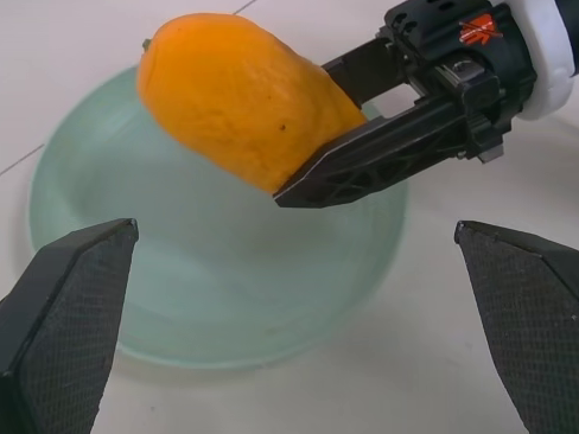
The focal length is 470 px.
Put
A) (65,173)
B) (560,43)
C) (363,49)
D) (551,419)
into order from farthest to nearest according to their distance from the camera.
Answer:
(65,173), (363,49), (560,43), (551,419)

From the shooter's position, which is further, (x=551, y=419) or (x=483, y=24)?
(x=483, y=24)

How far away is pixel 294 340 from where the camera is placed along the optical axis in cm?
20.5

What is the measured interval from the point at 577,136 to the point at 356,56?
0.507 ft

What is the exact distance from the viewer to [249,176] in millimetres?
177

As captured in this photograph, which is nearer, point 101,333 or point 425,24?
point 101,333

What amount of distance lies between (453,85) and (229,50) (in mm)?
75

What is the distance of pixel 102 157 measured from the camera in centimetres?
25.3

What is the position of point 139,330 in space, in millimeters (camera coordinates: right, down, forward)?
(-64, 49, 198)

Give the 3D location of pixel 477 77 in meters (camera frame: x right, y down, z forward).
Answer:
(0.059, -0.044, 0.150)

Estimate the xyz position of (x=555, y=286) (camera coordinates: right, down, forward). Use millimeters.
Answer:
(40, 10, 72)

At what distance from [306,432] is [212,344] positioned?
51mm

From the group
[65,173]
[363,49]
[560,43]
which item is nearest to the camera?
[560,43]

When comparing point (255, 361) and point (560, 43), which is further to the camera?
point (255, 361)

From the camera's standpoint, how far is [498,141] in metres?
0.166

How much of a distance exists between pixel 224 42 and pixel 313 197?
6.4cm

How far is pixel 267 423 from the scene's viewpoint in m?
0.189

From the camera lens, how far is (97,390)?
78 millimetres

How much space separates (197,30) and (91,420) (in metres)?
0.129

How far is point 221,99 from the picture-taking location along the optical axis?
0.159 m

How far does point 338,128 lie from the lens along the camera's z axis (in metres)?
0.174

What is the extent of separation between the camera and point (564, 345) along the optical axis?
70mm

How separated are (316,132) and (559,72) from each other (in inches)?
3.20
